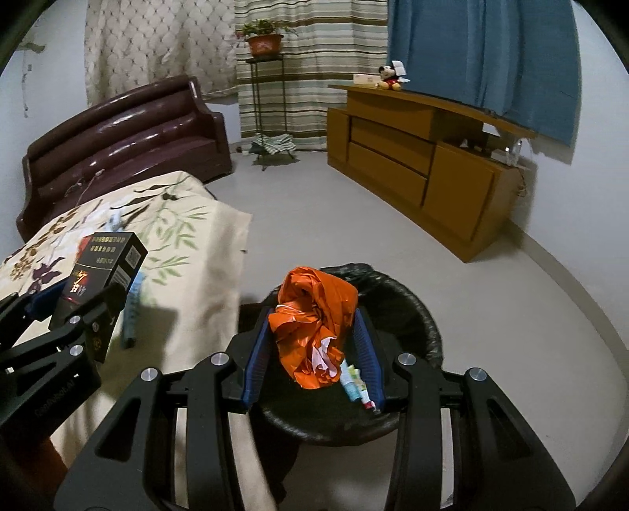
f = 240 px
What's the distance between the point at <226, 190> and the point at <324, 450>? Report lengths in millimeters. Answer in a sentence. Taking depth into account, the point at <226, 190> and the point at <324, 450> are 1673 mm apart.
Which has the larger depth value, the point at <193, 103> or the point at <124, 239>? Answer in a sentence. Of the pair the point at <193, 103> and the point at <124, 239>, the one farther out is the point at <193, 103>.
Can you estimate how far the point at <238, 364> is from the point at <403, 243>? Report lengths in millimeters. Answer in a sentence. Measured point to point, the point at <403, 243> and the point at <238, 364> are 1183 mm apart.
